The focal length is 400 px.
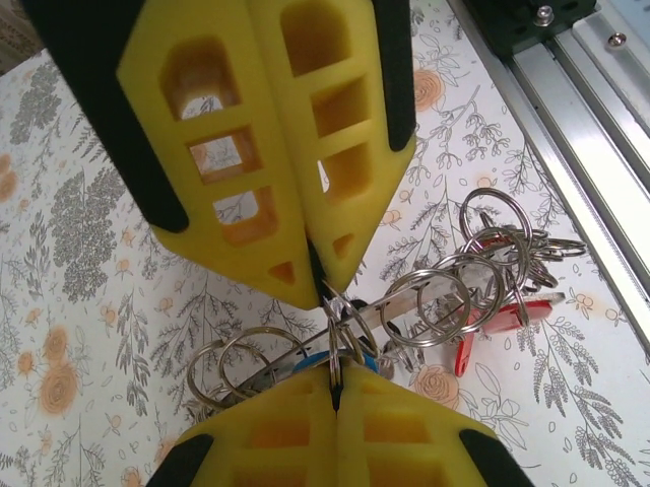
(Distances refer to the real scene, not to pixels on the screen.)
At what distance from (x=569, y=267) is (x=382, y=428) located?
21.4cm

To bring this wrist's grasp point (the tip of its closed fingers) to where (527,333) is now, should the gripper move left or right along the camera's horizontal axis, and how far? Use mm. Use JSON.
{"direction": "right", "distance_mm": 116}

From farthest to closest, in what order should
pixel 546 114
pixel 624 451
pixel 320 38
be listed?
1. pixel 546 114
2. pixel 624 451
3. pixel 320 38

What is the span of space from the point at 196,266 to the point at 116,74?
11.78 inches

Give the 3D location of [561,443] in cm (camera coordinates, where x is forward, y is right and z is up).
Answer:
(21.1, 12.5, -10.8)

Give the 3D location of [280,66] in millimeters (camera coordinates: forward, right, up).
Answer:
(59, -7, 27)

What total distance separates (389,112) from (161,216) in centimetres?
4.2

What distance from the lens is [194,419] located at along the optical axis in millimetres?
292

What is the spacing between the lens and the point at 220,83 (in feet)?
0.209

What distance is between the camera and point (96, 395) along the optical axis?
33.2 centimetres

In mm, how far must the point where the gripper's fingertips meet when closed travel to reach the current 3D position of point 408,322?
172

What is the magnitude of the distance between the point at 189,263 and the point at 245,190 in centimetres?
29.4

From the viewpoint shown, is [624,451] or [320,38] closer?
[320,38]

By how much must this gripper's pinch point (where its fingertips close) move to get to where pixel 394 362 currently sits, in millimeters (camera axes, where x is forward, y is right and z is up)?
(160, 41, -42)

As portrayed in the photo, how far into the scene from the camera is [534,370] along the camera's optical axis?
225 mm

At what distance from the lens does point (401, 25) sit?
63 mm

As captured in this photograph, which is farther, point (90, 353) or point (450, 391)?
point (90, 353)

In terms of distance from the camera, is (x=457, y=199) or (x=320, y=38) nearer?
(x=320, y=38)

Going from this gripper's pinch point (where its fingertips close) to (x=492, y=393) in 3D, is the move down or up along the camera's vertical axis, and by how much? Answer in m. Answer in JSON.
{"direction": "down", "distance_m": 0.053}

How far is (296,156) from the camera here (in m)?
0.067

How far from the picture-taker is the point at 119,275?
0.365 metres

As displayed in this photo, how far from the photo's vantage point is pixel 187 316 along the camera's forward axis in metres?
0.324

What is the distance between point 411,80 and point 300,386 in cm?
6.2

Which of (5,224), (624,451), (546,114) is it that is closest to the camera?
(624,451)

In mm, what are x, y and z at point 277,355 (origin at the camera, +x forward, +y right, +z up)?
(284, -36, -80)

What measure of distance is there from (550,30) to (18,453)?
0.548m

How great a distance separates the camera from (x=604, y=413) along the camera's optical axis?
0.208m
